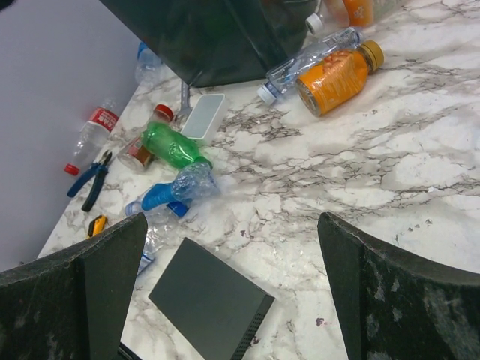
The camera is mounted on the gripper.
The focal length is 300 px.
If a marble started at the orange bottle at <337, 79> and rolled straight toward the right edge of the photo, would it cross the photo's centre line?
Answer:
no
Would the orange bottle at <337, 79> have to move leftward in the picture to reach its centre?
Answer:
yes
